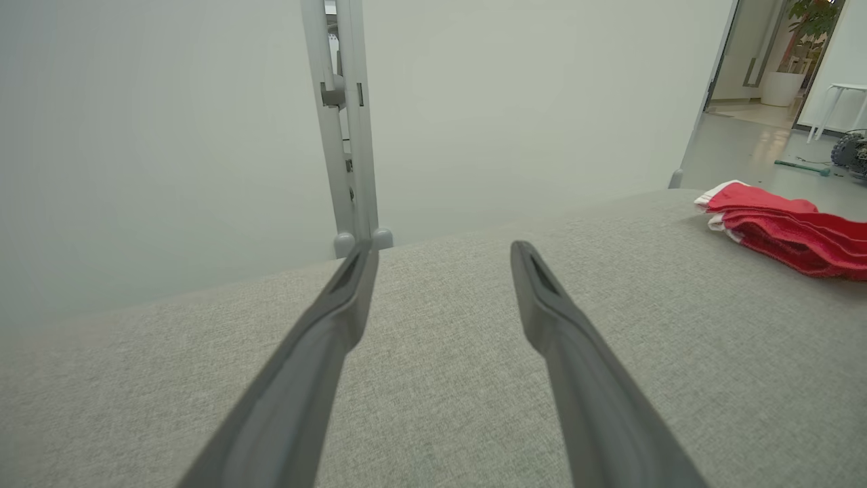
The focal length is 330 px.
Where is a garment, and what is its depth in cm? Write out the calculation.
Pixel: (793, 234)
Endpoints: (776, 260), (798, 199)
Apparent size = √((798 − 776)² + (260 − 199)²) = 65 px
Actual size ≈ 6.1 cm
Depth = focal length × actual size / apparent size = 330 × 6.1 / 65 = 31.0 cm
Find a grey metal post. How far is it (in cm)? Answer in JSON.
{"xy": [345, 135], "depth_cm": 55.3}
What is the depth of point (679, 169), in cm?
93.5
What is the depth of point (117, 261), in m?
0.491
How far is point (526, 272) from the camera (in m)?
0.091
